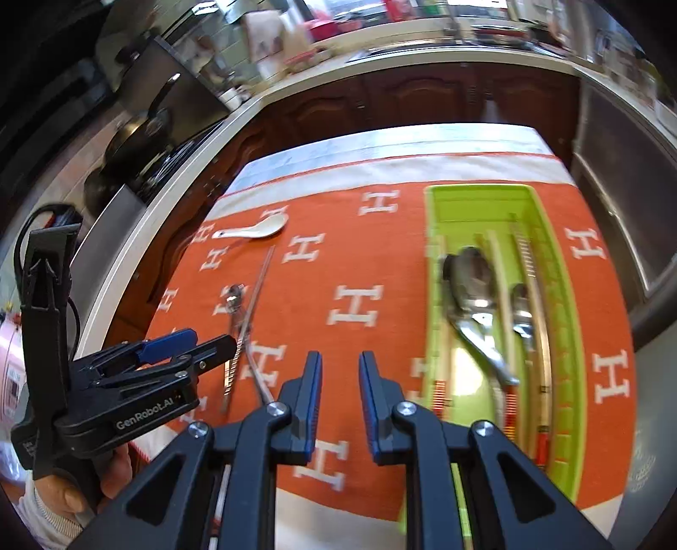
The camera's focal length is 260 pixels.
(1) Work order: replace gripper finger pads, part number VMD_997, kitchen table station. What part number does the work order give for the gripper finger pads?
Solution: The work order gives the part number VMD_997.
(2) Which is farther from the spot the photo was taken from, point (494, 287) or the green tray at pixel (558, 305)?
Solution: Point (494, 287)
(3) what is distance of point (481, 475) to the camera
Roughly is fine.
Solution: 0.05 meters
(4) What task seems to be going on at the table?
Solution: Someone seems to be using hand-held grippers to sort spoons and chopsticks into a tray.
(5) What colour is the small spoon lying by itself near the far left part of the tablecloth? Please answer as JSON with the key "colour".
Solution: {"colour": "white"}
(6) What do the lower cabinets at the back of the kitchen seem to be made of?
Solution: They seem to be made of dark reddish-brown wood.
